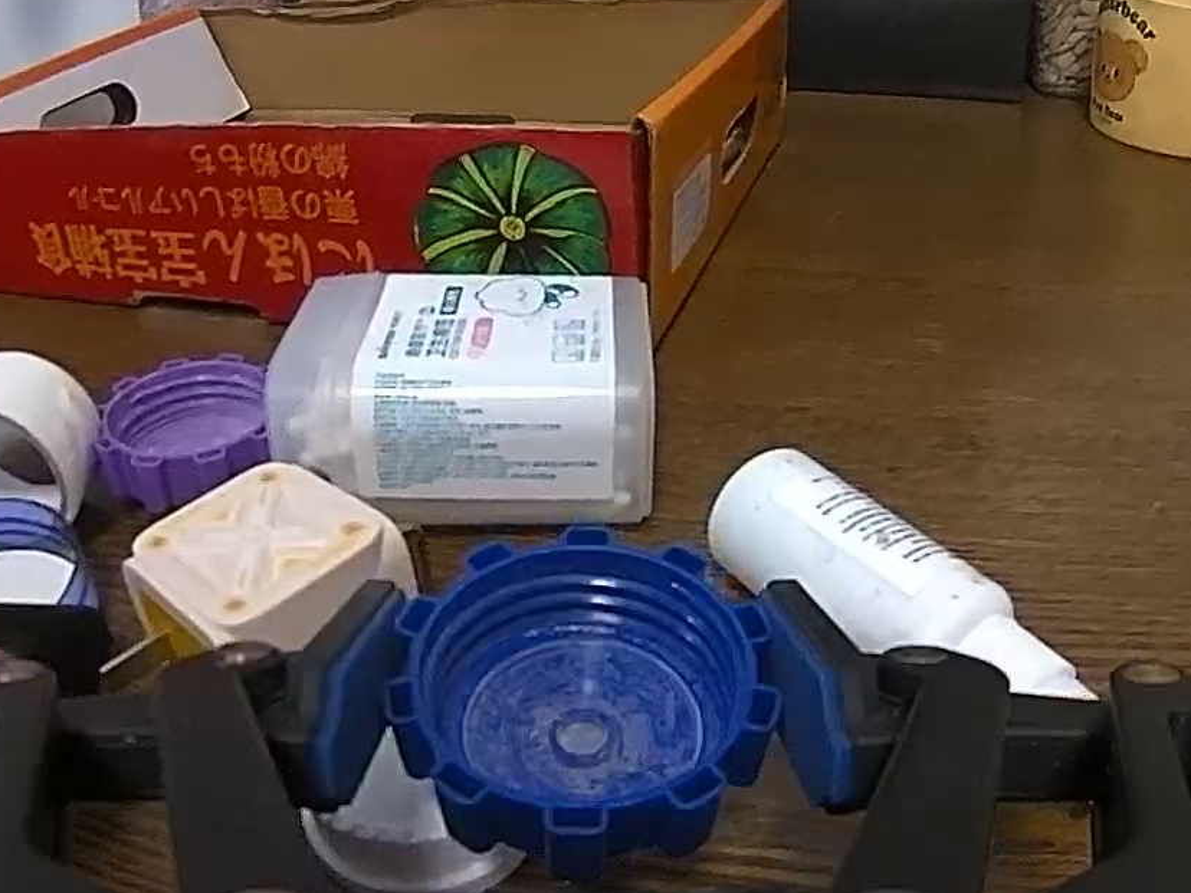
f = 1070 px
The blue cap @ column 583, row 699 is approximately 1.8 in in width.
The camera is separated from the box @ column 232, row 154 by 12.3 in.
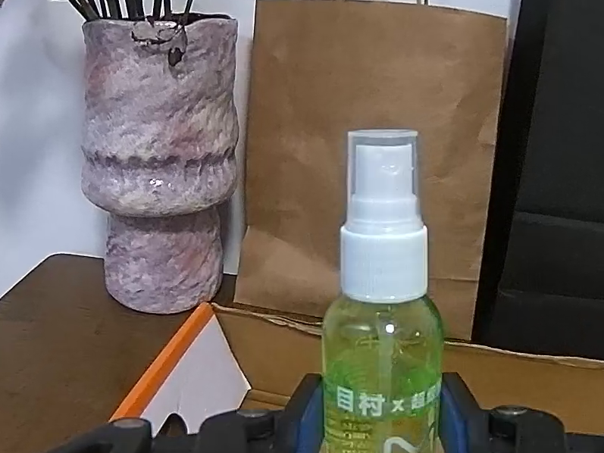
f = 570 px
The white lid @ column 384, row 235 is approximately 0.7 in in width.
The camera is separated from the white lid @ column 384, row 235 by 5.1 in.
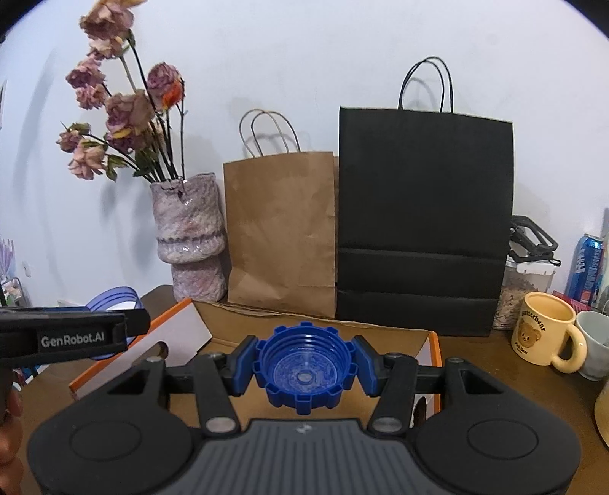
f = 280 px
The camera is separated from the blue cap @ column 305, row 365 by 5.3 in.
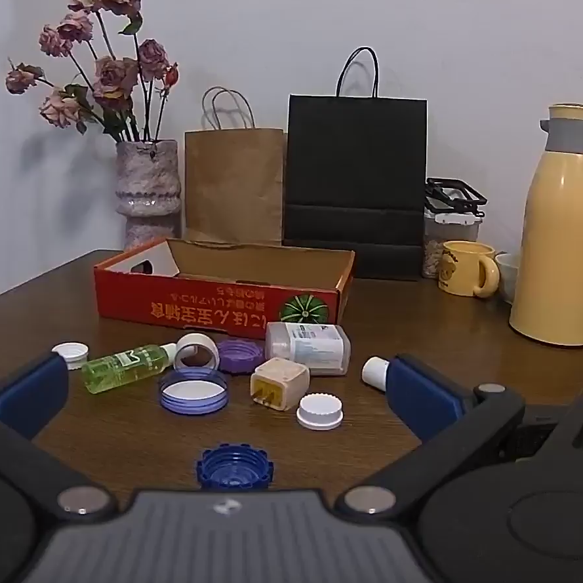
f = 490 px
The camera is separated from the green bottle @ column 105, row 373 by 17.6 in.
